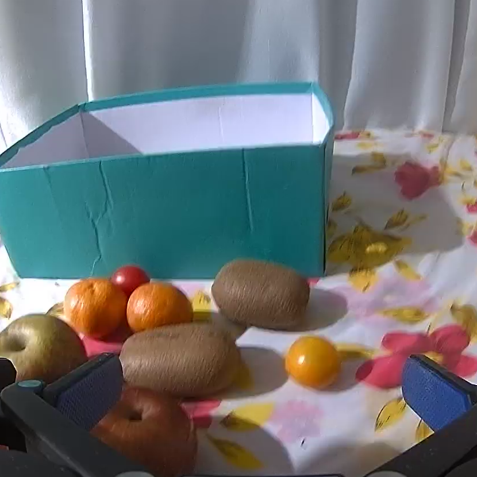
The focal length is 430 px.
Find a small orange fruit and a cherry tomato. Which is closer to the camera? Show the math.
Small orange fruit: at (157, 304), depth ~ 26.1 cm
Cherry tomato: at (313, 361), depth ~ 23.3 cm
Comparison: 23.3 < 26.1
Closer to the camera: cherry tomato
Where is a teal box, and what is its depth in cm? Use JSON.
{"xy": [183, 182], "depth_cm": 28.8}
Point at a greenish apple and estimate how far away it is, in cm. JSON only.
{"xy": [42, 345], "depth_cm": 21.0}
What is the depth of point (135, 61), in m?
0.487
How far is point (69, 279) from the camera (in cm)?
34.9
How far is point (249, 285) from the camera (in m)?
0.276
